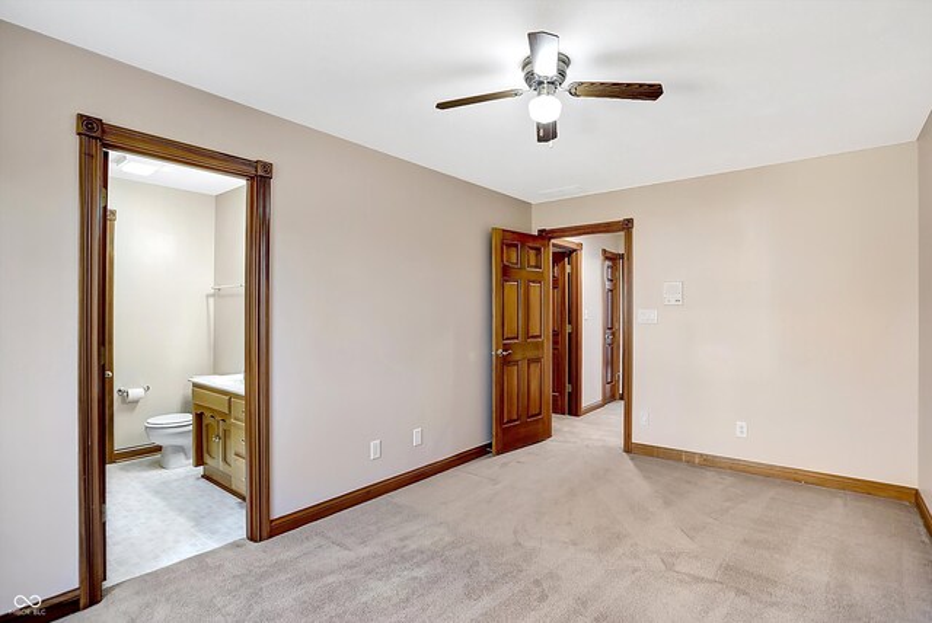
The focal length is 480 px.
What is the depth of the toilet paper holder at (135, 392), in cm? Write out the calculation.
Edge pixels: (116, 393), (150, 390)
True span ≈ 29.4 cm
Span in pixels = √((150 - 116)² + (393 - 390)²) = 34 px
Distance from the camera = focal length · true span / span in pixels = 480 · 29.4 / 34 = 415.1 cm
